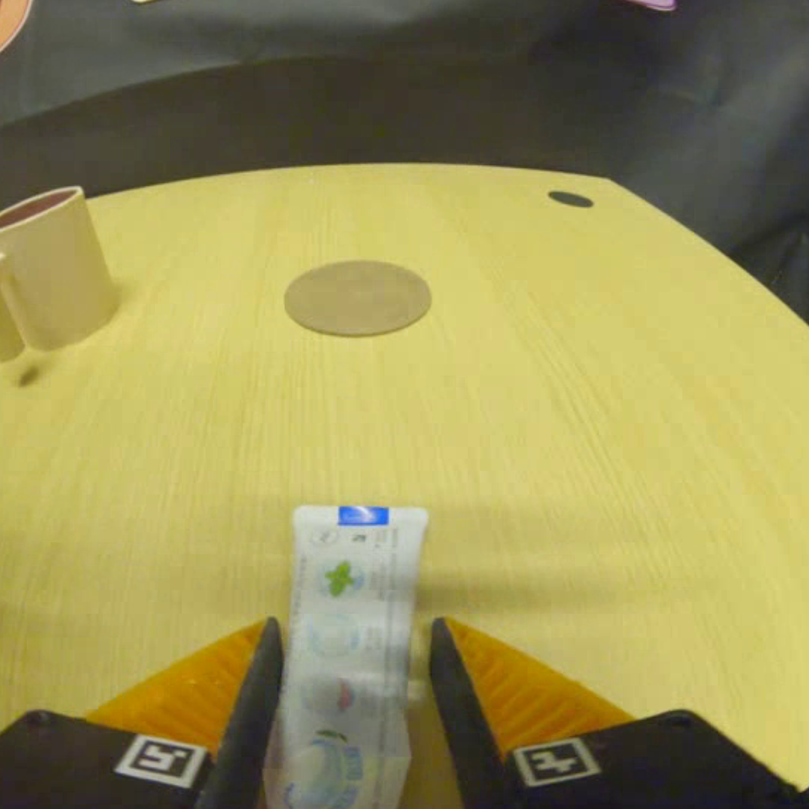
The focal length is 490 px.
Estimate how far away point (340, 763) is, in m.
0.12
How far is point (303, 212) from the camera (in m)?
0.42
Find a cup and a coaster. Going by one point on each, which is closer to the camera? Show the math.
Cup: pixel (45, 268), depth: about 24.2 cm
Coaster: pixel (358, 298), depth: about 29.7 cm
Comparison: 24.2 < 29.7
Closer: cup
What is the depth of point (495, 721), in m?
0.08
